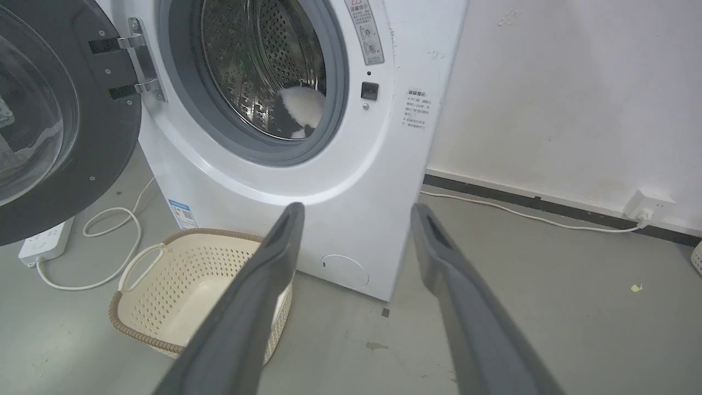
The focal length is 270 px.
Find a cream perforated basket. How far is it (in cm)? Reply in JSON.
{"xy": [162, 306], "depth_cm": 56.7}
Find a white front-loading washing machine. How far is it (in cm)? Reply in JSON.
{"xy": [232, 58], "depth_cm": 57.5}
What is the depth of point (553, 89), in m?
0.703
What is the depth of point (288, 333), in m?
0.598
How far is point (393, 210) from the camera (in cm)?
46.2
